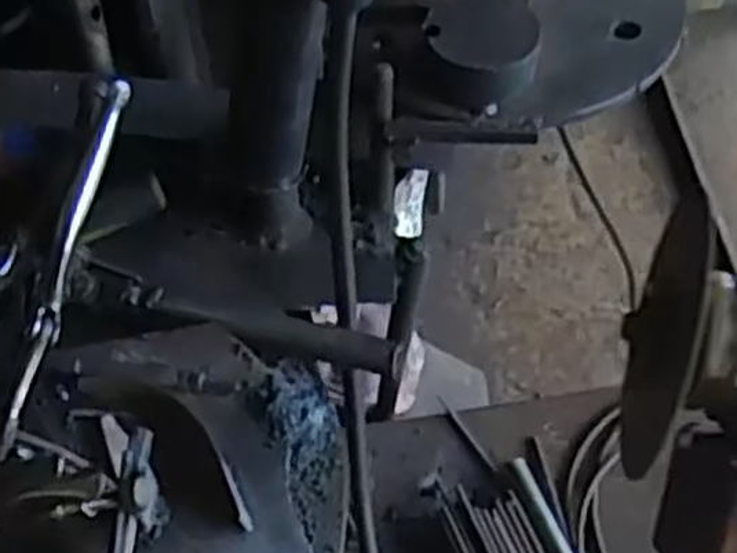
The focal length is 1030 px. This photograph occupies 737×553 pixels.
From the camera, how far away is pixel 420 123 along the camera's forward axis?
0.651 metres

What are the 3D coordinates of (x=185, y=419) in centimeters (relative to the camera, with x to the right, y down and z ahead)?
(-10.2, 8.0, 56.6)

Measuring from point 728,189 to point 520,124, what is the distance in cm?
114.8

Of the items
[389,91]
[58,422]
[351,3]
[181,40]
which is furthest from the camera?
[181,40]

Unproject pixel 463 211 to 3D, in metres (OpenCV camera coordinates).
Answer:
(0.143, -0.098, 1.625)

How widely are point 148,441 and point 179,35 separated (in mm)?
443

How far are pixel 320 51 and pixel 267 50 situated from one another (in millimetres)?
29

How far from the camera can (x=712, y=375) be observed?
300 mm

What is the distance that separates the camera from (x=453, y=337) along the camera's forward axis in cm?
165.0

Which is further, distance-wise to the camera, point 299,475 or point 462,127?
point 462,127

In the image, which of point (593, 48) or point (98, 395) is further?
point (593, 48)

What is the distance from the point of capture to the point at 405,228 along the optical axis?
852 mm

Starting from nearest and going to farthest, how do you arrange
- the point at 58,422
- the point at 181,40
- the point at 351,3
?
the point at 351,3 → the point at 58,422 → the point at 181,40

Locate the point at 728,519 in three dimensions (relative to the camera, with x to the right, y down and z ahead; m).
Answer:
(0.096, 0.066, 0.290)

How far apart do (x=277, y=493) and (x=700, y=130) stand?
1396 millimetres

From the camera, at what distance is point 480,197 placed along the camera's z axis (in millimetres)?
1636

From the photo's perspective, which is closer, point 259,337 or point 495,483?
point 259,337

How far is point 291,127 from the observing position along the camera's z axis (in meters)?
0.617

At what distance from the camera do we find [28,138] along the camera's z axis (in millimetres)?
744

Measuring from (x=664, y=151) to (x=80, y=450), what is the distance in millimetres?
1364

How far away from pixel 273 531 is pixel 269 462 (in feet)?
0.133

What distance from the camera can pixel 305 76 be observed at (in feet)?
1.904

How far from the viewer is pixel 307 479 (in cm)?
56.6
